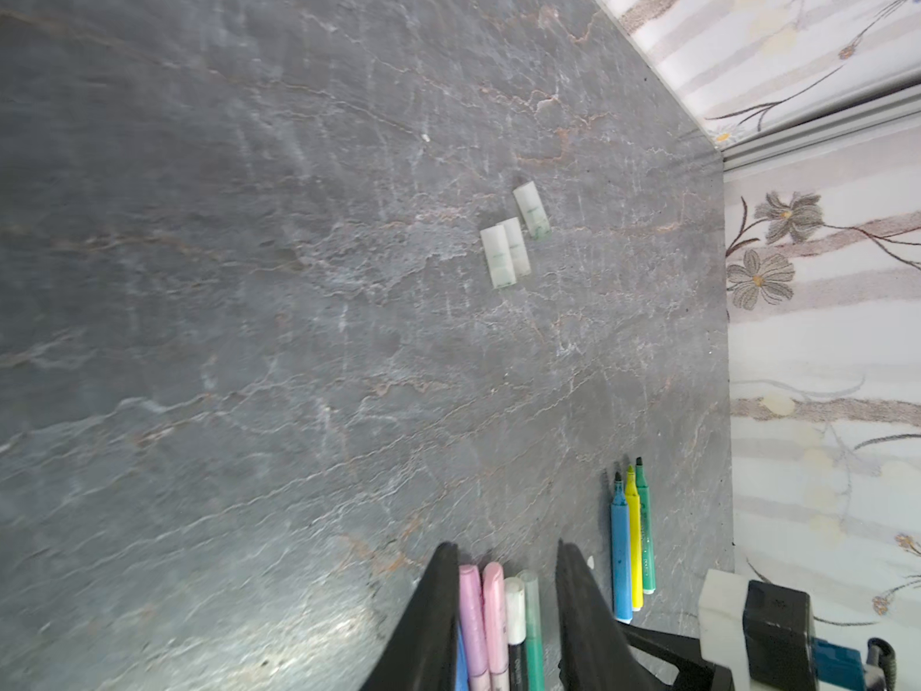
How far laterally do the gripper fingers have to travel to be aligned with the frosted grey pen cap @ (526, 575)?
right: 13 mm

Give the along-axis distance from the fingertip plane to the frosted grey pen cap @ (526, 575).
~108 mm

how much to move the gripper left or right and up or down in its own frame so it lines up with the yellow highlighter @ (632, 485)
right: 117 mm, down: 192 mm

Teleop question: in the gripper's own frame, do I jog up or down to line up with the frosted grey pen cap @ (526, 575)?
down

